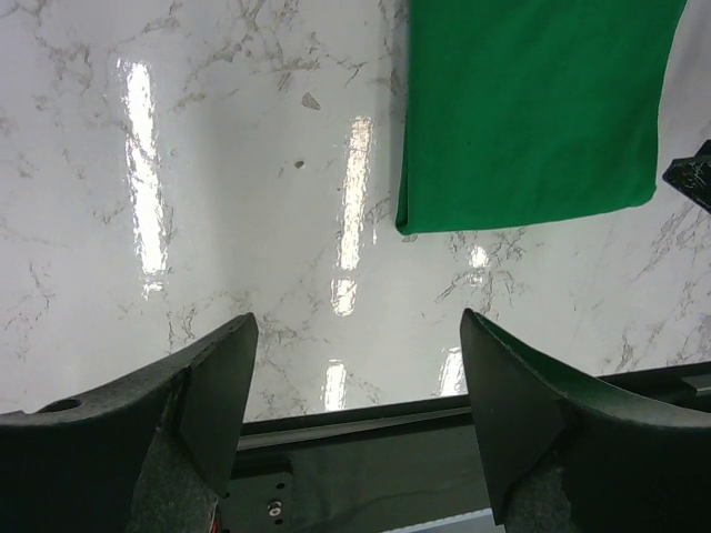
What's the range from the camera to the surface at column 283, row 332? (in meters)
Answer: 0.285 meters
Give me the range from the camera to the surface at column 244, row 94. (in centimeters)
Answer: 22.0 centimeters
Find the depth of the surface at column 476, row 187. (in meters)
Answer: 0.260 meters
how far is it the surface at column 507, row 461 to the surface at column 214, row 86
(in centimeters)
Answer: 20.7 centimeters
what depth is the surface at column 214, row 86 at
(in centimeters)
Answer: 21.5 centimeters
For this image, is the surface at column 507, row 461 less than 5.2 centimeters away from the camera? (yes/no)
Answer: No
